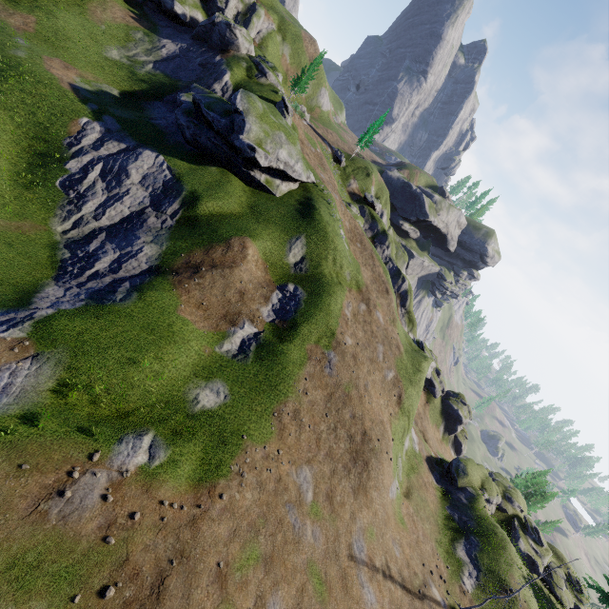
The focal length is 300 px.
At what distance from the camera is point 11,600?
31.1 feet

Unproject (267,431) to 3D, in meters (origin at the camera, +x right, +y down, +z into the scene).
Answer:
(-2.35, 8.15, 19.53)

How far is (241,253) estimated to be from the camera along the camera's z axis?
28359mm

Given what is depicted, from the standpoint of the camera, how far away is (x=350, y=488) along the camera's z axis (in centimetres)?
2078

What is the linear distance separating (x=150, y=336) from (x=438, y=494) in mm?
31761

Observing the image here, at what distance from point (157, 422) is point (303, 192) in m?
30.8

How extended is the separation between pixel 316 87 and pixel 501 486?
77.8 m

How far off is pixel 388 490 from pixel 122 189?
34.6 meters

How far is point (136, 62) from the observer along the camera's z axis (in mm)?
40375

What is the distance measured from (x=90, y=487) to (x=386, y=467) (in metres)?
19.4

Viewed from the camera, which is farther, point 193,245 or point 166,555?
point 193,245

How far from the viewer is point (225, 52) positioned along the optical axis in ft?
145

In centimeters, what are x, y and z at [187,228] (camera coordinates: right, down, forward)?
(-1078, -700, 2817)

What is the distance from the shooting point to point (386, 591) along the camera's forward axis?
17.9m

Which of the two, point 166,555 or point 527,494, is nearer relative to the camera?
point 166,555

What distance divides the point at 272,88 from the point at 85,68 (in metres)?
23.3

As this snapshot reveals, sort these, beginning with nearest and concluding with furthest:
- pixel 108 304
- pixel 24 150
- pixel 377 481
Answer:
pixel 108 304, pixel 377 481, pixel 24 150

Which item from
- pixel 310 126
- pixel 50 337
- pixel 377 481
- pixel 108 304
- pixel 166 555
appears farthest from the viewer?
pixel 310 126

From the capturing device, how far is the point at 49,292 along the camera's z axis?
64.6 feet

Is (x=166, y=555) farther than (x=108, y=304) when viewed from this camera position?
No

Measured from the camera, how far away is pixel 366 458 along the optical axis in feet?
73.9

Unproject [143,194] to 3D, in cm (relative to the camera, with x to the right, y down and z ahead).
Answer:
(-1521, -1037, 2872)

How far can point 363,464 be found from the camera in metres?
22.1
